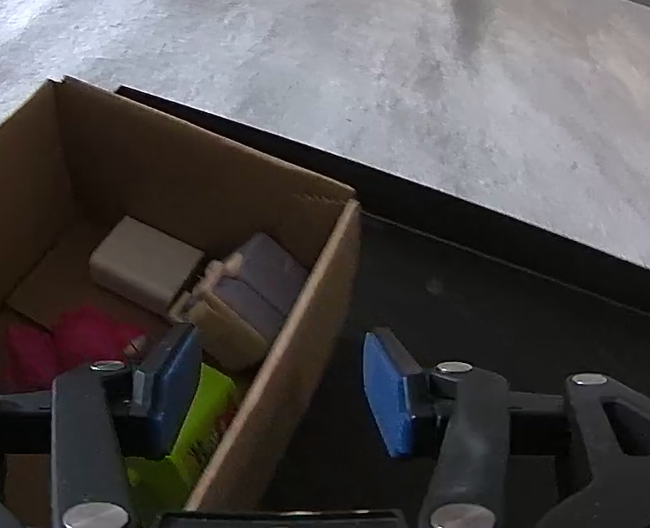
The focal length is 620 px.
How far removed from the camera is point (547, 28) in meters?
0.534

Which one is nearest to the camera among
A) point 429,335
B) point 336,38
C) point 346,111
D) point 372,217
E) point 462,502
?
point 462,502

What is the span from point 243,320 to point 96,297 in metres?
0.091

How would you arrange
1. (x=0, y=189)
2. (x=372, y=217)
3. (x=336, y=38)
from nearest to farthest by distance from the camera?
(x=0, y=189) < (x=372, y=217) < (x=336, y=38)

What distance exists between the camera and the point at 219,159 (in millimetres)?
253

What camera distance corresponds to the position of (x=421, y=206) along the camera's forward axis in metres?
0.343

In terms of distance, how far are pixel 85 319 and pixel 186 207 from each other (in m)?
0.070

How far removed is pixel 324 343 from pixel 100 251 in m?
0.118

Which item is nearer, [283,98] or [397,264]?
[397,264]

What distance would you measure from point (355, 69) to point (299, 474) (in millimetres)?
315

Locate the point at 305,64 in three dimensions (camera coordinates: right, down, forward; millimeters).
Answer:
(-14, -154, 464)

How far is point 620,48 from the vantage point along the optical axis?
0.520 m

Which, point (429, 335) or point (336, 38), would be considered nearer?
point (429, 335)

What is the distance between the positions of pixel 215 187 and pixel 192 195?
0.016 m

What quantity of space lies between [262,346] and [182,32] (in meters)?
0.326

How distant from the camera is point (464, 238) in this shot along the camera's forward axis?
1.139ft

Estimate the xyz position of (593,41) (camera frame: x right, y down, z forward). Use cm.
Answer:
(25.8, -20.3, 52.6)

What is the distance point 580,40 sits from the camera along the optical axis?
52.6cm

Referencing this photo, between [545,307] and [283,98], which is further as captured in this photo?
[283,98]

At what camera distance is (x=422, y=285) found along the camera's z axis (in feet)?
1.101

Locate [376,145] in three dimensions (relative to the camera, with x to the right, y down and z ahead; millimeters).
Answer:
(35, -79, 412)

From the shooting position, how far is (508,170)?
1.351 ft

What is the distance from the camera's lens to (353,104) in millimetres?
439
